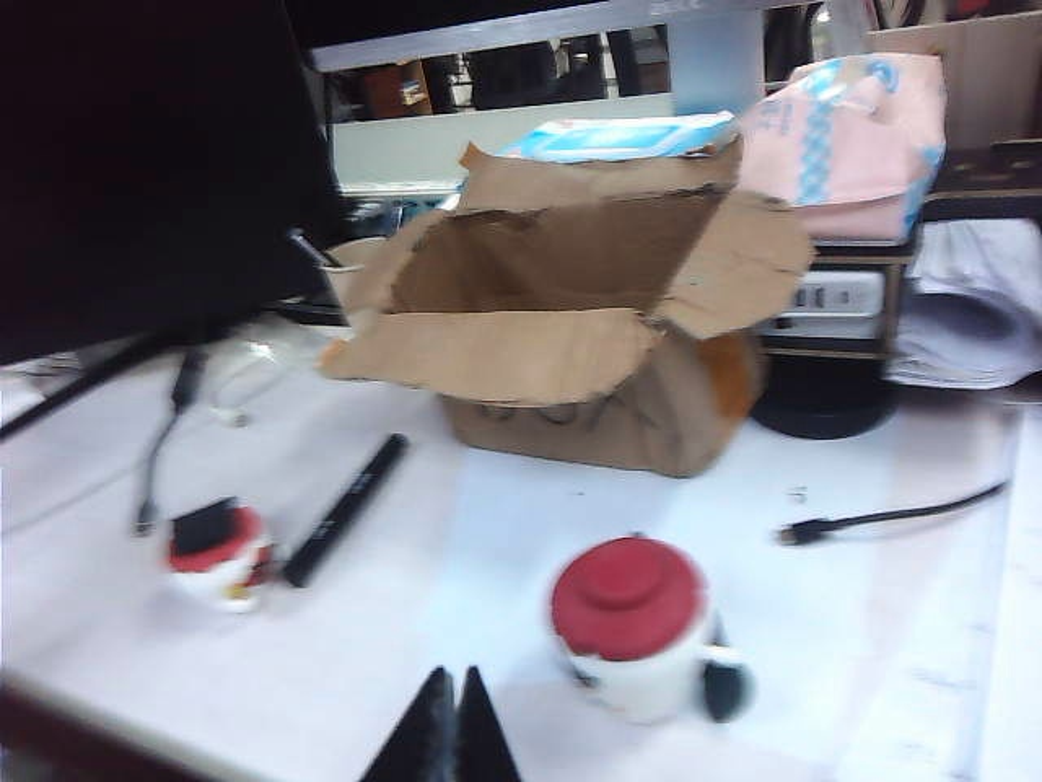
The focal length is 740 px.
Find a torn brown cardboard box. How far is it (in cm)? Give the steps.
Pixel: (559, 251)
Edges: (544, 457), (585, 163)
Size in the image = sqrt((585 - 544)^2 + (457 - 163)^2) = 297 px
Real size ≈ 19.8 cm
Depth = focal length * real size / size in the image = 740 * 19.8 / 297 = 49.3 cm
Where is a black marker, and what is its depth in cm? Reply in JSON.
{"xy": [298, 571], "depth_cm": 43.3}
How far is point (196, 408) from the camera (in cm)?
66.1
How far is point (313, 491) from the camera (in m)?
0.519
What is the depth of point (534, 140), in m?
0.607
